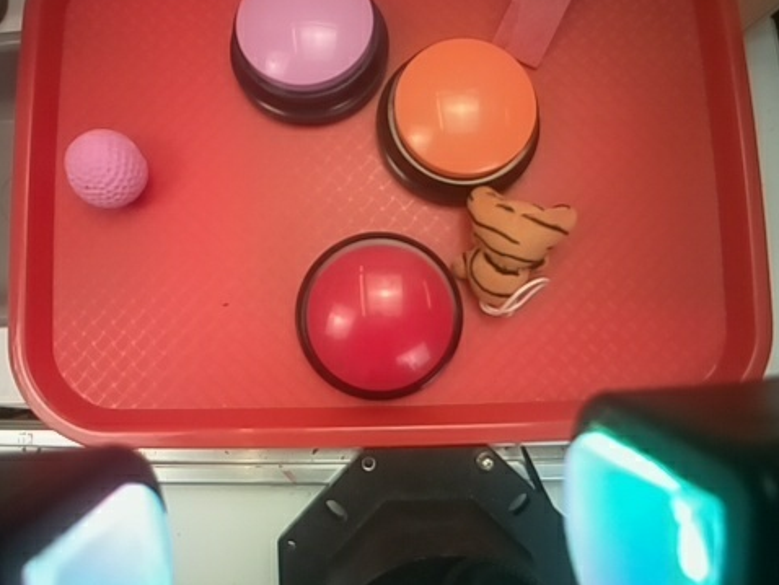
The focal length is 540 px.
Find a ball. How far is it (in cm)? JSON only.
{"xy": [106, 167], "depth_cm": 26.5}
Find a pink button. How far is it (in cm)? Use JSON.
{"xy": [305, 39], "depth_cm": 26.8}
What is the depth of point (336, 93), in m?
0.280
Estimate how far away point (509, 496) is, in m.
0.278
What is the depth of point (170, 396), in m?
0.290
